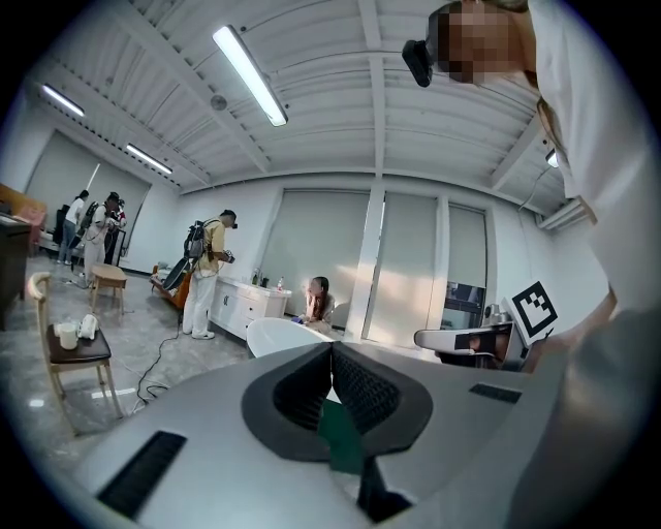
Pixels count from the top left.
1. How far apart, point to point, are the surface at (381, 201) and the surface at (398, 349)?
Approx. 200.5 cm.
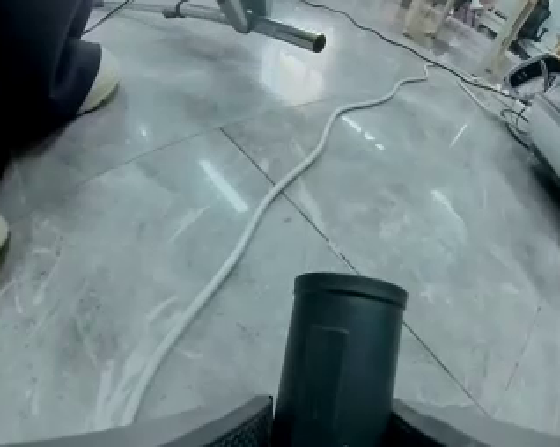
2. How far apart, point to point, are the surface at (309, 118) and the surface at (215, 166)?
Approx. 15.3 cm.
